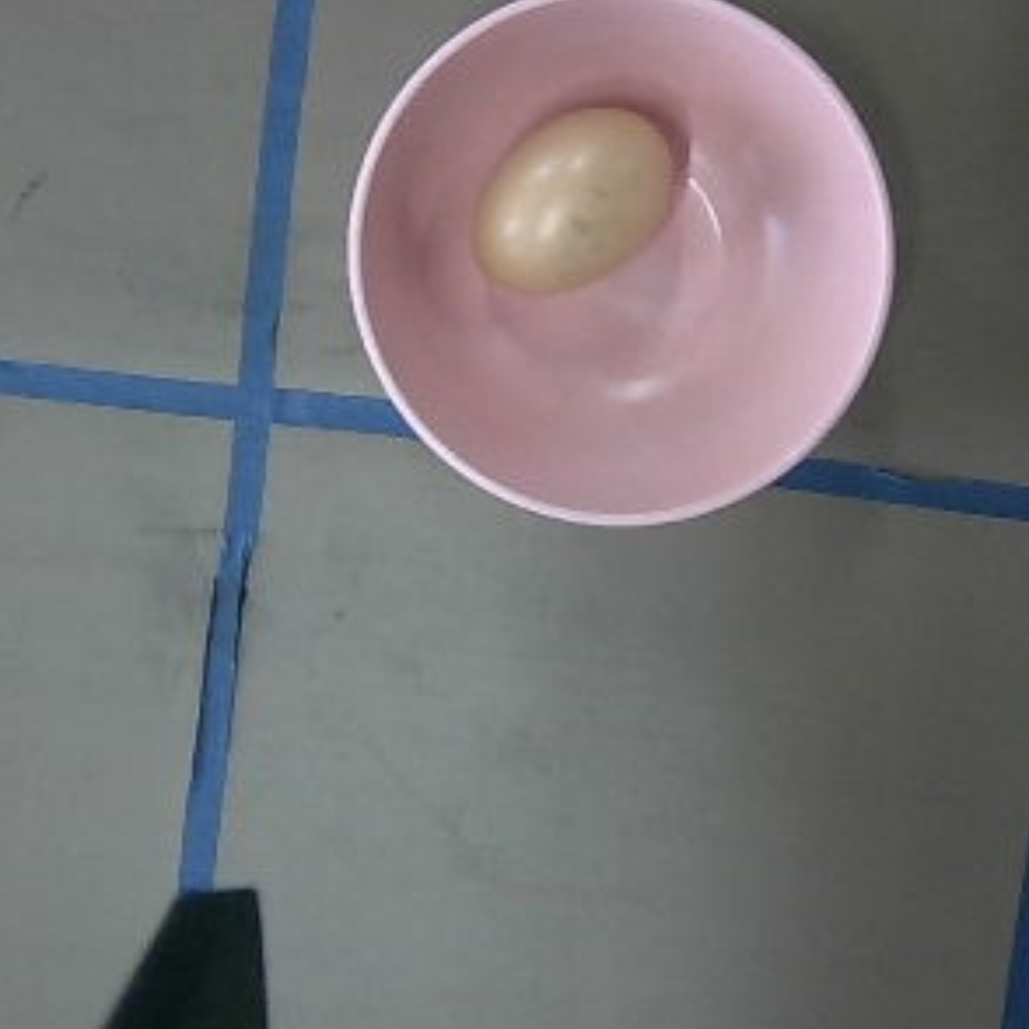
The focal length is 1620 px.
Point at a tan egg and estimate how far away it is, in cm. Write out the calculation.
Pixel: (575, 201)
Endpoints: (496, 278), (650, 124)
Size in the image = √((650 - 496)² + (278 - 124)²) = 218 px
Real size ≈ 5.7 cm
Depth = focal length × real size / size in the image = 1620 × 5.7 / 218 = 42.4 cm
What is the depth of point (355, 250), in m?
0.401
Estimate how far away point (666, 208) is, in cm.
43.1
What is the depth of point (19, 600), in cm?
46.5
